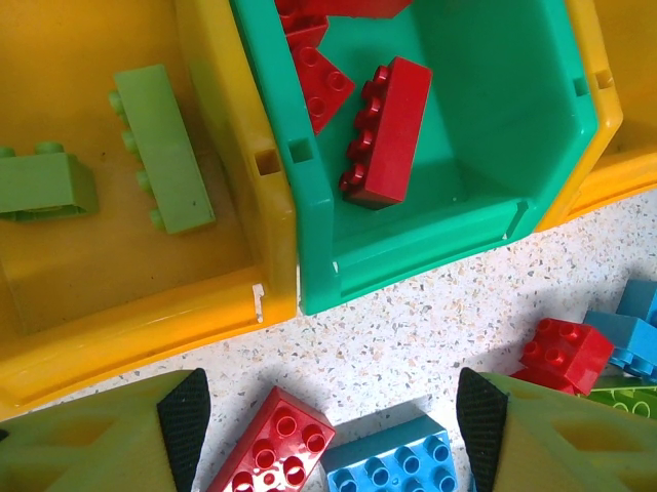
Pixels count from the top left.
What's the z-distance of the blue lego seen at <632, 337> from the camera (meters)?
0.214 meters
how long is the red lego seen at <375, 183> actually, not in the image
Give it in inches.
2.7 inches
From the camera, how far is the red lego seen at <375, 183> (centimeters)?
17.2 centimeters
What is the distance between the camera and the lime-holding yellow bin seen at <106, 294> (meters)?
0.174 meters
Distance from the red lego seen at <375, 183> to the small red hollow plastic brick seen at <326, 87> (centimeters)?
4.9 centimeters
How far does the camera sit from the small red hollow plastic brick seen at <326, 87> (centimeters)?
17.9 centimeters
